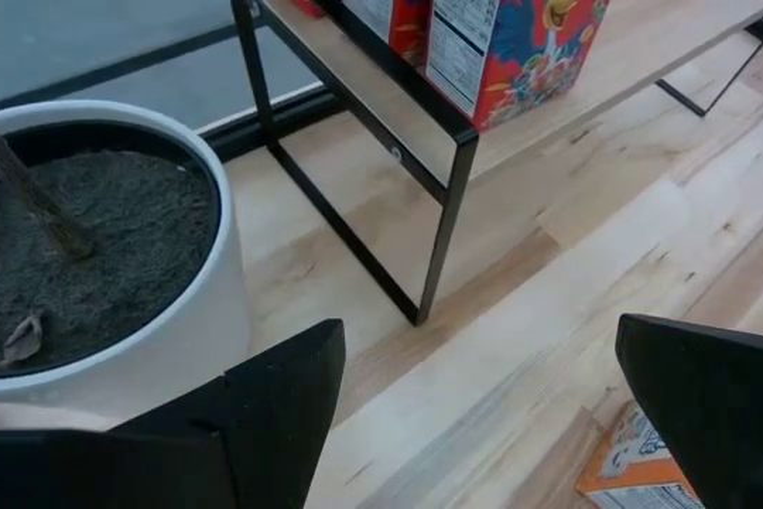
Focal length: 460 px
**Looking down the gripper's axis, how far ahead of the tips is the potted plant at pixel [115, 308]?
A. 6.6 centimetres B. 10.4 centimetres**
A

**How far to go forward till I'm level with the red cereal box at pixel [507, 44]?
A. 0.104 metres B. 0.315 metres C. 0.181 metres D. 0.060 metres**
A

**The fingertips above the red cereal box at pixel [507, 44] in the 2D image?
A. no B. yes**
A

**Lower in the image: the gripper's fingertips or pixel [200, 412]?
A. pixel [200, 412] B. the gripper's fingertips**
A

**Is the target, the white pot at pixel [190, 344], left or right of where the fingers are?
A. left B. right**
A

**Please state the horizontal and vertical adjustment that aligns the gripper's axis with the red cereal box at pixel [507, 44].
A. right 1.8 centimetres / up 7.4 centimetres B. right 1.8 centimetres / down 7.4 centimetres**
A

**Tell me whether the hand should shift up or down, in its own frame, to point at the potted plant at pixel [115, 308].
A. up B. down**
B

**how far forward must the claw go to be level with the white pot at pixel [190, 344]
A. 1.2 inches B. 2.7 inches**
B

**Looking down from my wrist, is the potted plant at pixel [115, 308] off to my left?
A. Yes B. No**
A

